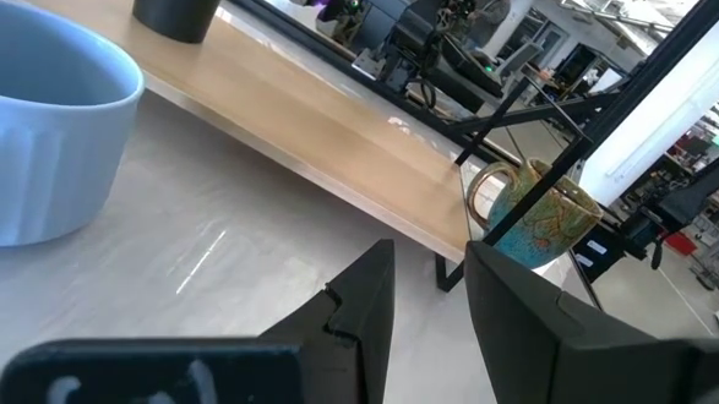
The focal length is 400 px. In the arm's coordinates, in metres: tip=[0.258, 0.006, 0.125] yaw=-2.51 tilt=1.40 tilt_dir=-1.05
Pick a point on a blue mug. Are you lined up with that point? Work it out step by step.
Blue mug: pixel (71, 80)
Where the gripper would land if lowered vertically: below the picture
Gap right in the picture ≈ -0.165 m
Gap up in the picture ≈ 0.130 m
Picture right, in the arm's axes = (cos(yaw), sin(yaw)) = (cos(-2.51), sin(-2.51)) = (-0.807, -0.590)
Picture up, in the arm's axes = (-sin(yaw), cos(yaw)) = (0.590, -0.807)
Move = gap right × picture right + gap up × picture up = -0.165 × (-0.807, -0.590) + 0.130 × (0.590, -0.807) = (0.210, -0.008) m
Target = tip + move = (0.258, 0.006) + (0.210, -0.008) = (0.468, -0.002) m
Distance to move = √(0.210² + (-0.008)²) = 0.210 m
Lined up (within 0.02 m)? 0.210 ≥ 0.02, so no
